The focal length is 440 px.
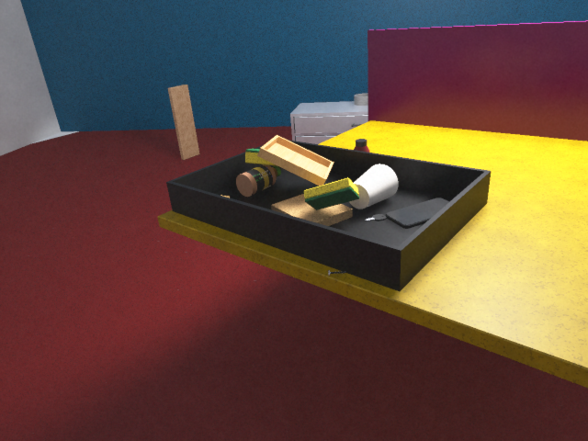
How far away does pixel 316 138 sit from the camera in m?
2.42

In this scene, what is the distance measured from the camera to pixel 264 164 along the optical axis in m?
1.13

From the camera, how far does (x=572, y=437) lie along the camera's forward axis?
1157 mm

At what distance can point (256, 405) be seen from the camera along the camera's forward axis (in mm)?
1330

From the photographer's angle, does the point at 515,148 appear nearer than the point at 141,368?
Yes

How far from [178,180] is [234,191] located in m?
0.15

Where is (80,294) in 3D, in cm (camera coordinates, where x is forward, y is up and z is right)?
(195.4, -32.7, -94.3)

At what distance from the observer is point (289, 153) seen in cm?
109.0

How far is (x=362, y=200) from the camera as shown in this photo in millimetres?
942

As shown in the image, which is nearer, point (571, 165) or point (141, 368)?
point (571, 165)

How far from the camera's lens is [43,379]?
1.50 meters

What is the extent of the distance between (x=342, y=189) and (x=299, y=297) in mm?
1017

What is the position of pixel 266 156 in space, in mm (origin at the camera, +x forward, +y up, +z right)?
(978, 141, -60)

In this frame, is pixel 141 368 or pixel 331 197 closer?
pixel 331 197

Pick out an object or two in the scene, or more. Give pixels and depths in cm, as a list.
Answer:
- bottle (257,179): 108.4 cm
- tray (298,158): 108.5 cm
- sponge (332,194): 87.4 cm
- cup (375,186): 94.1 cm

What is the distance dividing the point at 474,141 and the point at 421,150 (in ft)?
0.59

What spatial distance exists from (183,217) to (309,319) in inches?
32.20

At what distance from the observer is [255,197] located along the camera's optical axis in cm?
109.1
